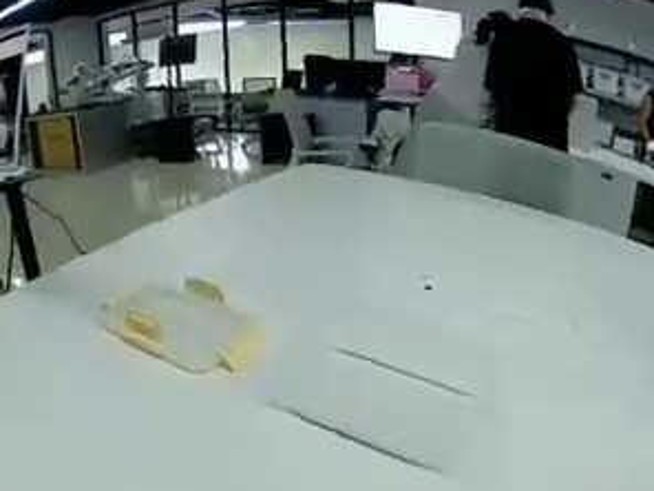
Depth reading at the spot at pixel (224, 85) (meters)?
Looks like 5.49 m.
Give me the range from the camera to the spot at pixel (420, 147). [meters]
The spot at pixel (420, 147) sits about 1.20 m away.
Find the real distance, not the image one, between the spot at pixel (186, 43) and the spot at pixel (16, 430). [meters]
Roughly 4.66 m in a straight line.
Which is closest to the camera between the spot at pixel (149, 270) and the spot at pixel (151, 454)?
I'd say the spot at pixel (151, 454).
